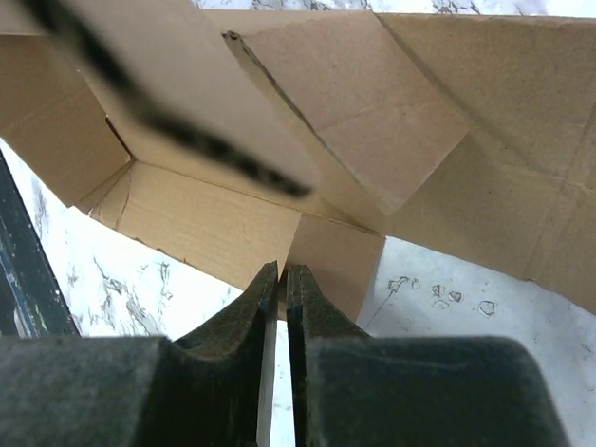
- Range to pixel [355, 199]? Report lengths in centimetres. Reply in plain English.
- The depth of pixel [355, 199] is 15.1 centimetres.
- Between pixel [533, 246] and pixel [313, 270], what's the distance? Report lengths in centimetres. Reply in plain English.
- From pixel [533, 246] to pixel [313, 270] it is 7.9 centimetres.
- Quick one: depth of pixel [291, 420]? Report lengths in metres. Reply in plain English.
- In this image, the depth of pixel [291, 420] is roughly 0.064 metres.
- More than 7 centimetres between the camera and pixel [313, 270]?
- Yes
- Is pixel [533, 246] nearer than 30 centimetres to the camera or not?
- Yes
